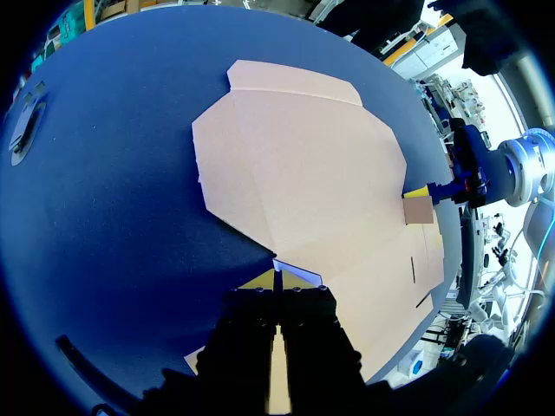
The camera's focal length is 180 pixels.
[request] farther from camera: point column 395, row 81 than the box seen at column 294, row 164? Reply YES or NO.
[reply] YES.
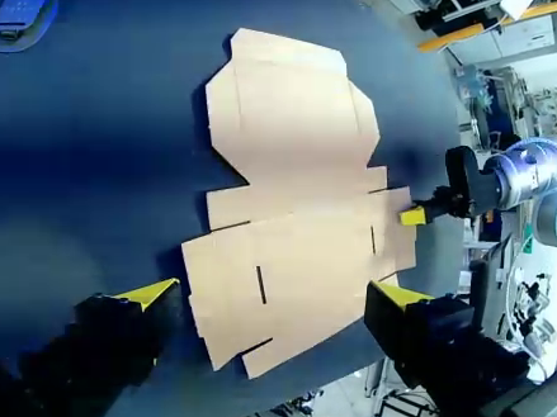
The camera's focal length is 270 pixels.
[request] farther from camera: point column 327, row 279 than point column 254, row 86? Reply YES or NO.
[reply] YES.
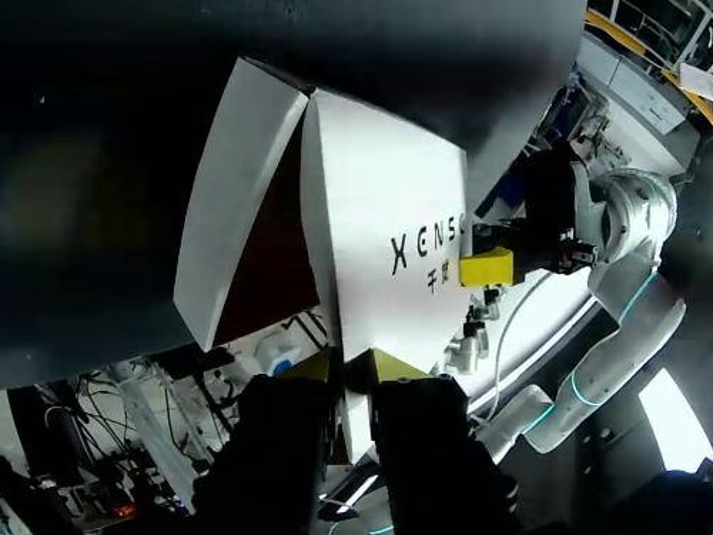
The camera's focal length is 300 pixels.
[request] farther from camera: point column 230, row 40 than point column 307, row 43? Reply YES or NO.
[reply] NO.
